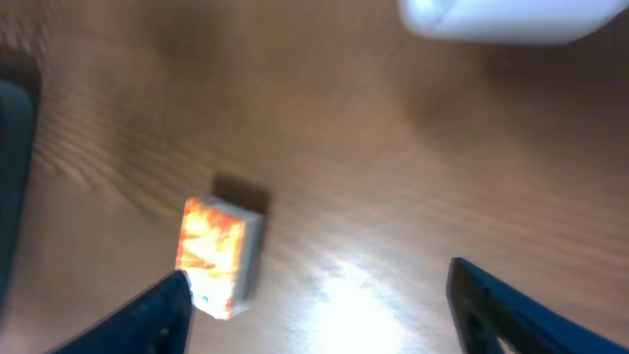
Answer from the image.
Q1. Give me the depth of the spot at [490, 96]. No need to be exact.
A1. 17cm.

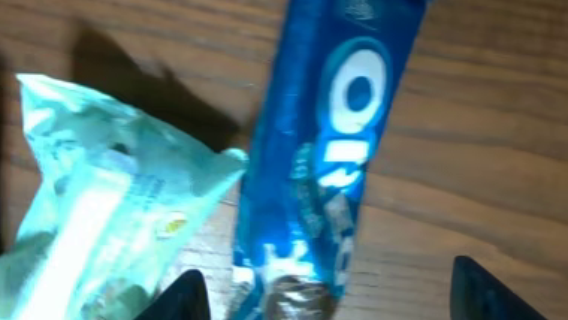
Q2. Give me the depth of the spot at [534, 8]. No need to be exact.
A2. 18cm.

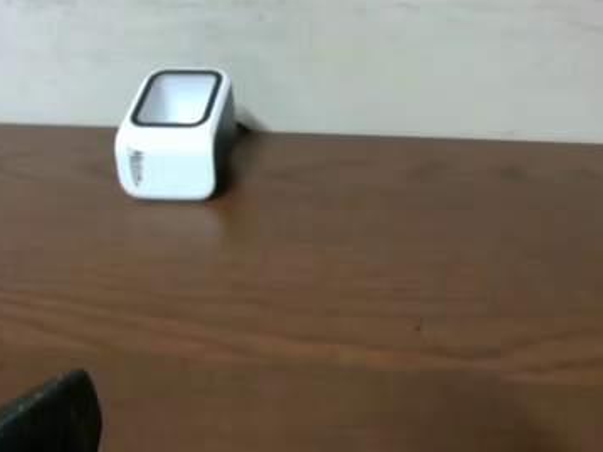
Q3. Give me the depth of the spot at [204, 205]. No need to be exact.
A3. 50cm.

